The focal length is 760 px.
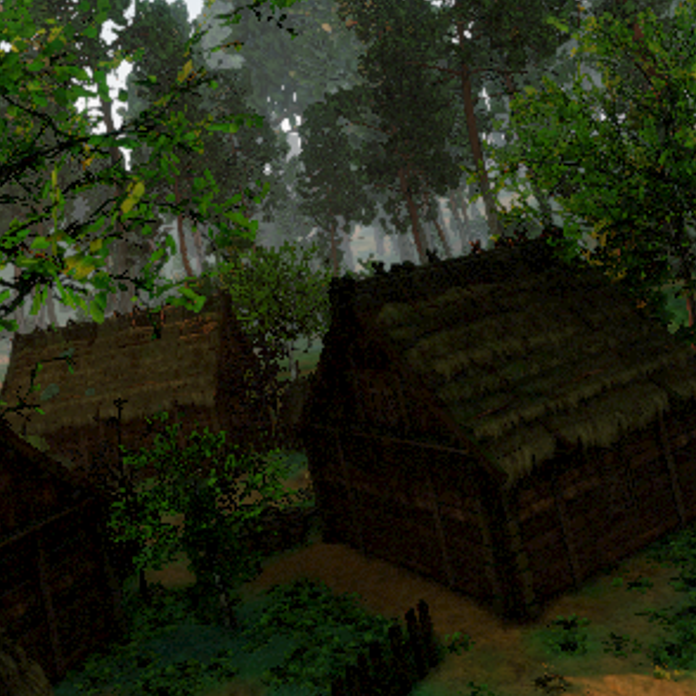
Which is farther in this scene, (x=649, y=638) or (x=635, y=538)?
(x=635, y=538)

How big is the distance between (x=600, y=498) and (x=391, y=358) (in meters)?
5.97

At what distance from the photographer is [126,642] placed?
67.1ft

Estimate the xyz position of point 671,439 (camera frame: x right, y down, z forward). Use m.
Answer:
(8.27, 2.14, 21.60)

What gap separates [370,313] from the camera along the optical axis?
2029cm

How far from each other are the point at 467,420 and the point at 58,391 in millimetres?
26440

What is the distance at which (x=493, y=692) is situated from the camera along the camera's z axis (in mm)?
16007

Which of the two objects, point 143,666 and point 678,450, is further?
point 678,450

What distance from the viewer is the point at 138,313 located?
4011cm

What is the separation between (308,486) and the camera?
30.5 metres

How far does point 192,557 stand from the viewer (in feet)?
67.8

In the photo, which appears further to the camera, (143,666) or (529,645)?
(143,666)

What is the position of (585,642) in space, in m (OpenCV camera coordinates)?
(4.61, 5.70, 17.05)

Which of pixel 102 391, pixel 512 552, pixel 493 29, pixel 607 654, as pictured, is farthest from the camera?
pixel 493 29

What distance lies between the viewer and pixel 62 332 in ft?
133

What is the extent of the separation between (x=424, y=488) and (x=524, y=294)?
6.25 m

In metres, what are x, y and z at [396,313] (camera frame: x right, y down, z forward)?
(1.17, -1.04, 20.32)

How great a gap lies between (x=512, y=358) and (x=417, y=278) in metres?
3.33

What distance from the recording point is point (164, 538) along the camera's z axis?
63.5 feet

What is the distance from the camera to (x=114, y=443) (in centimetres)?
3750

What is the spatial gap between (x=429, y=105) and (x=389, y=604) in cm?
5389

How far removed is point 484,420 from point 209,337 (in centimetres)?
2224

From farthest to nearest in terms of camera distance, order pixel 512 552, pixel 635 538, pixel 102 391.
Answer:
pixel 102 391
pixel 635 538
pixel 512 552
